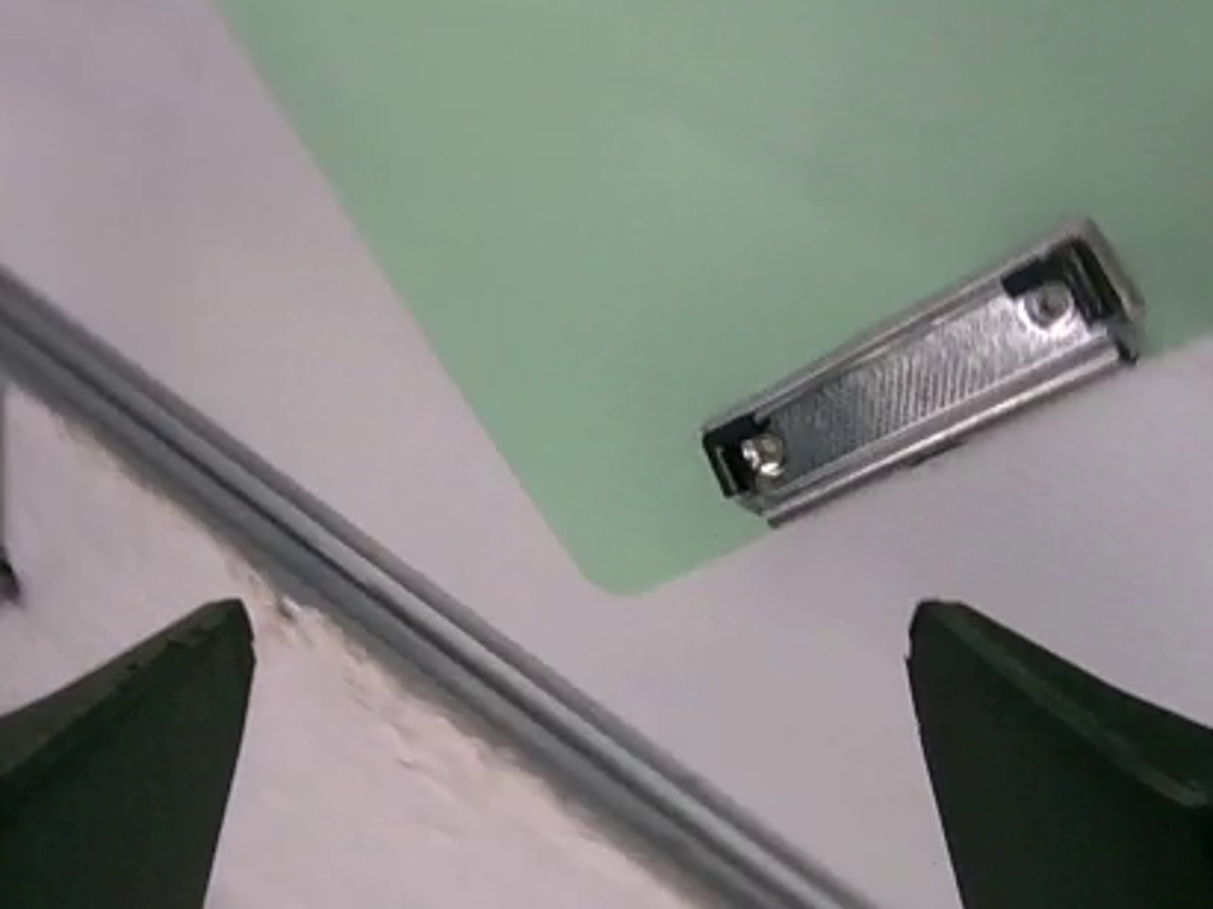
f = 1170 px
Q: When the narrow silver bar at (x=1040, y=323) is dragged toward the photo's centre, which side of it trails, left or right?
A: Right.
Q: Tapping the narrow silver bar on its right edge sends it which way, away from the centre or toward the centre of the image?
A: Toward the centre.
